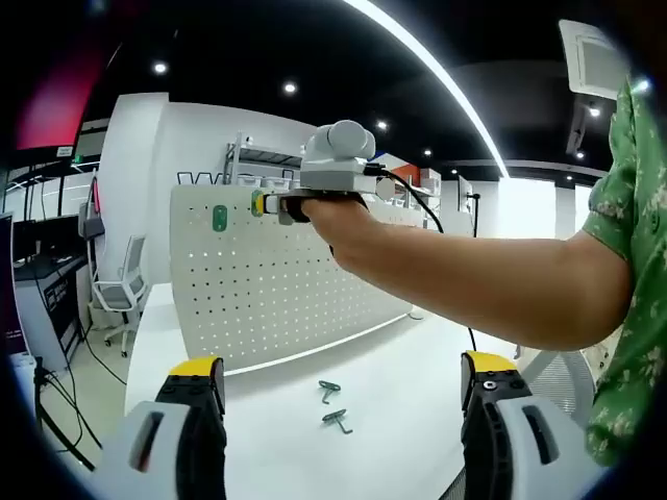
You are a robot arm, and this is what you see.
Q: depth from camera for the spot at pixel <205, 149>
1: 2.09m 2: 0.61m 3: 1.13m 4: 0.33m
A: 1
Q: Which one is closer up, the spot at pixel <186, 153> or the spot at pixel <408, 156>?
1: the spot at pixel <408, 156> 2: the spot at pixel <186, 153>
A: 2
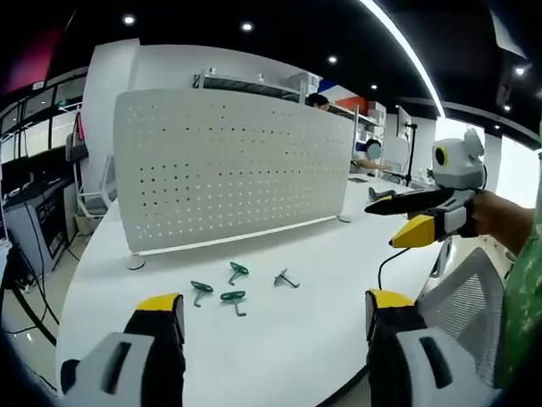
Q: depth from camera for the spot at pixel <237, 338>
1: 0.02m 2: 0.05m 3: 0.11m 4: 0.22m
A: 4
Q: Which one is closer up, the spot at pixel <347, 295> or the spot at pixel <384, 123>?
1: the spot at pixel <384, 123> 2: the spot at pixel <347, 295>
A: 2
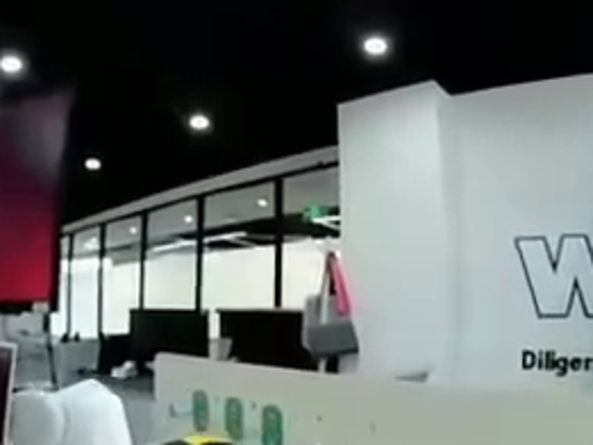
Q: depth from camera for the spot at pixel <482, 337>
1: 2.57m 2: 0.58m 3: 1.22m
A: 1
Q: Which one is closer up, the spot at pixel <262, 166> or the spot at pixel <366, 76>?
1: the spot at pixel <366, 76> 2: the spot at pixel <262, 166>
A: 1
